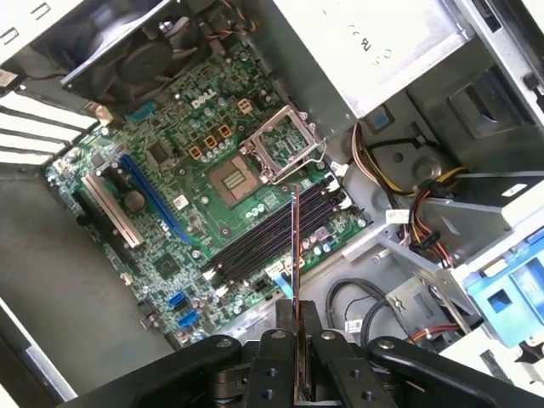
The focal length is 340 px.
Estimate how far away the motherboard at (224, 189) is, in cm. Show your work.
Real size: about 24.7 cm
Edge pixels: (113, 264), (313, 131)
Size in the image = sqrt((313 - 113)^2 + (264 - 131)^2) = 240 px
Distance = focal length * real size / size in the image = 340 * 24.7 / 240 = 35.0 cm
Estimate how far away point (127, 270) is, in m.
0.352
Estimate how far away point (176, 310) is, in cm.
35.1
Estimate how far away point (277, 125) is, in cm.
33.4
